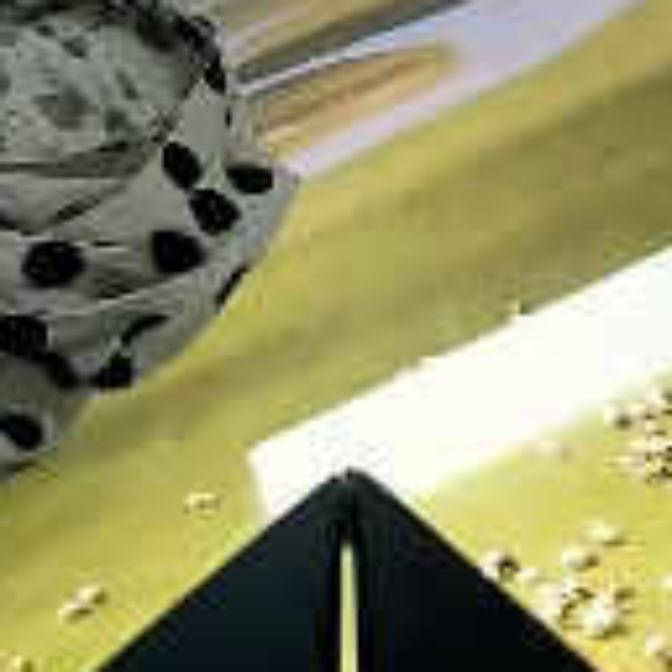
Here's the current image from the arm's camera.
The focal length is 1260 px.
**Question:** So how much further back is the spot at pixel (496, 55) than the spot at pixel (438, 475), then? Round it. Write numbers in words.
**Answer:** twelve centimetres

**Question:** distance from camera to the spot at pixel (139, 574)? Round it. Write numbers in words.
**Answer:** sixty centimetres

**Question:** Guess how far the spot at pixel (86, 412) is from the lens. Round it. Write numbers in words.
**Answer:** sixty-five centimetres

